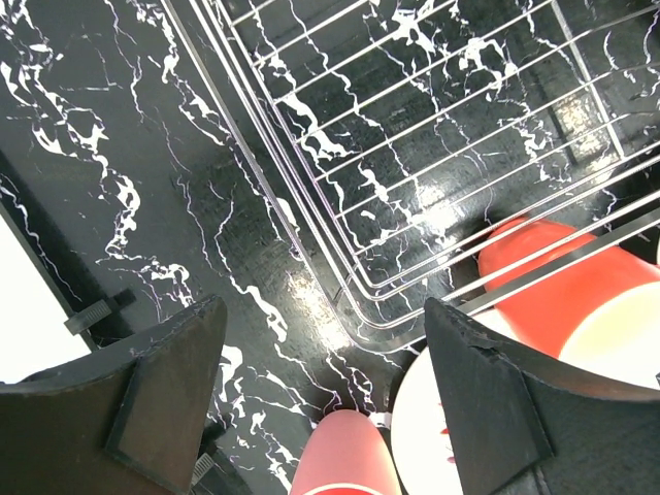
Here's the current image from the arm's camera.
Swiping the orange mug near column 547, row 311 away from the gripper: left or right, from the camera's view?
right

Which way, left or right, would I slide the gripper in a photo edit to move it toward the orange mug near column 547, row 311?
right

